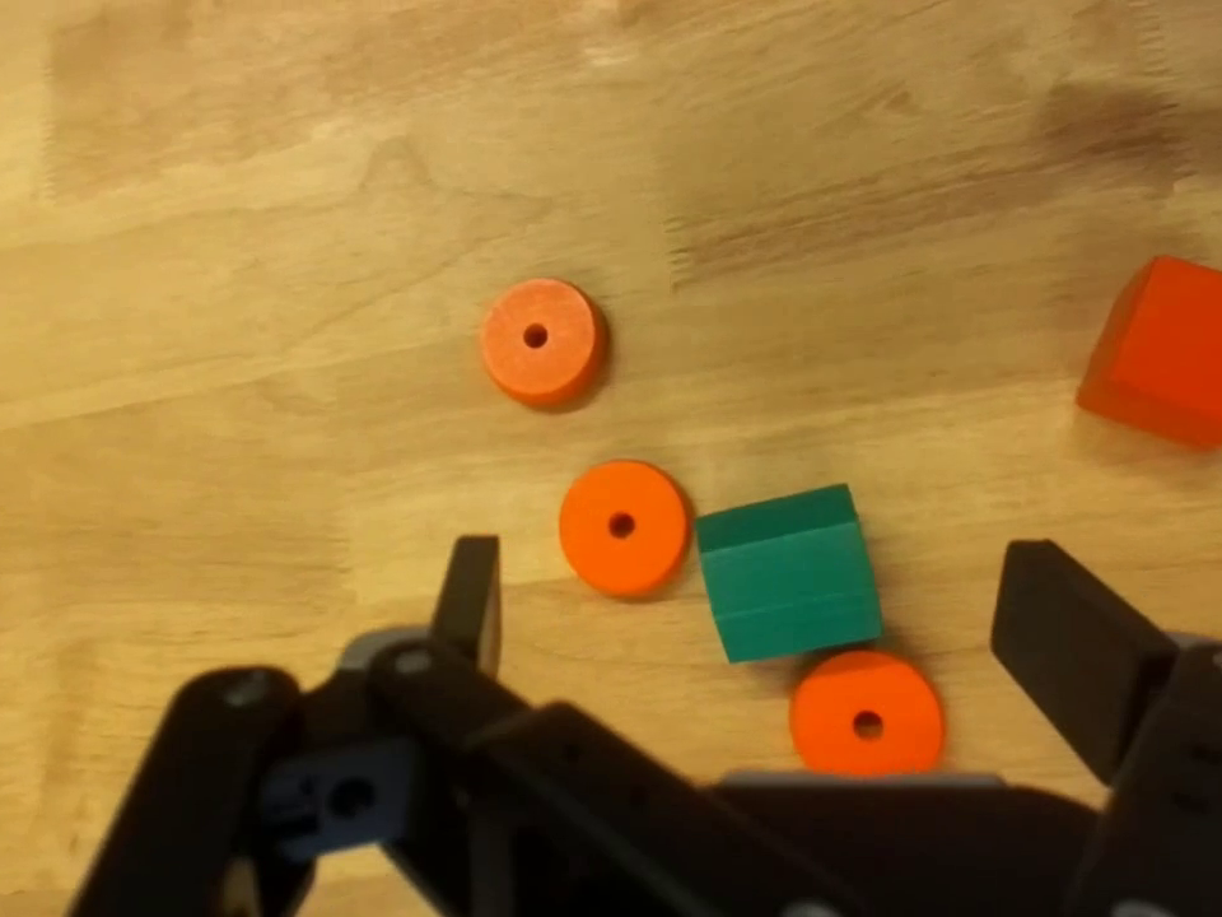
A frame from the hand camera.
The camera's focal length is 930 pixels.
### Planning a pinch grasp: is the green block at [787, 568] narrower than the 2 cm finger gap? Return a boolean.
false

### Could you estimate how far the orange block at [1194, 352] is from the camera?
20.8 cm

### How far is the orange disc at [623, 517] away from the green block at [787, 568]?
5.6 cm

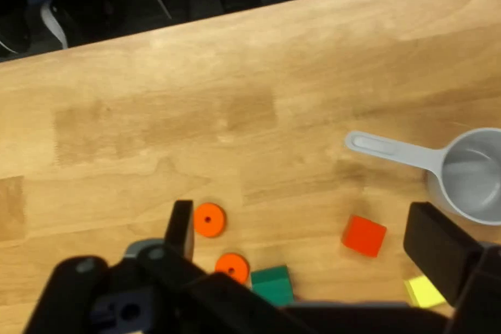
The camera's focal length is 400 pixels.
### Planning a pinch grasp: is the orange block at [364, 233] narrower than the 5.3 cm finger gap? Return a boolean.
true

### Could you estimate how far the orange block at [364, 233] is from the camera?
39.4 cm

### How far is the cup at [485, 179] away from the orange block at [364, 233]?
13.6 cm

